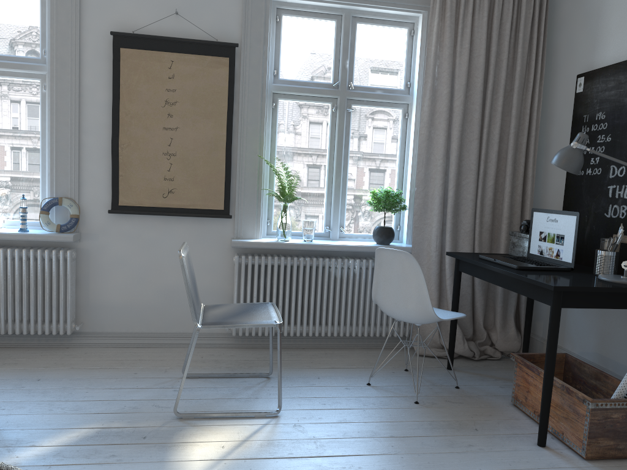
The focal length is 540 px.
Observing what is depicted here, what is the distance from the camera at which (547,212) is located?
308cm

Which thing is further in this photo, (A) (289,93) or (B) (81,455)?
(A) (289,93)

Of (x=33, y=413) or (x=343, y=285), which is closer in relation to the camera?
(x=33, y=413)

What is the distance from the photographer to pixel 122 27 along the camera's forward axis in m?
3.43

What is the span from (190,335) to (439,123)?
2.20m

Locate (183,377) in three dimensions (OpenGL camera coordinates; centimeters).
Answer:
(-61, -63, -257)

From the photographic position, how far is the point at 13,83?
3.47m

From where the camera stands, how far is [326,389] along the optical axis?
305 cm

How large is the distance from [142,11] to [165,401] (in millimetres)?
2393

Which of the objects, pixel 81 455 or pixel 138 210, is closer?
pixel 81 455

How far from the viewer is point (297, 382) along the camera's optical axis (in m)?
3.14

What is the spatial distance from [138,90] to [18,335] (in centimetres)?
176

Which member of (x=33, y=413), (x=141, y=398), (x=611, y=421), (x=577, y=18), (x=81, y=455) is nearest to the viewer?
(x=81, y=455)

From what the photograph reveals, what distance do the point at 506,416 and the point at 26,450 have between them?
225 centimetres

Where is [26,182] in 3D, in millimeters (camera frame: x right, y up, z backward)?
(-1877, 412, -3553)

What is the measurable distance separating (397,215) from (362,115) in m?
0.76

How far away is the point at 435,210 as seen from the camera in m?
3.63

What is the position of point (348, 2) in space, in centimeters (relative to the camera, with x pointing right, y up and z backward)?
(23, 162, -362)

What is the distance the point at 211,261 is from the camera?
369 centimetres

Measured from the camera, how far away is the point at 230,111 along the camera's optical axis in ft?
11.7

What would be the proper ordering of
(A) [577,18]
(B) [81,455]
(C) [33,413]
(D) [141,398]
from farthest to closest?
(A) [577,18], (D) [141,398], (C) [33,413], (B) [81,455]

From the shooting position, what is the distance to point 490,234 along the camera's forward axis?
3.71 m

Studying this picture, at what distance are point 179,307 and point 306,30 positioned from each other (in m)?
2.08
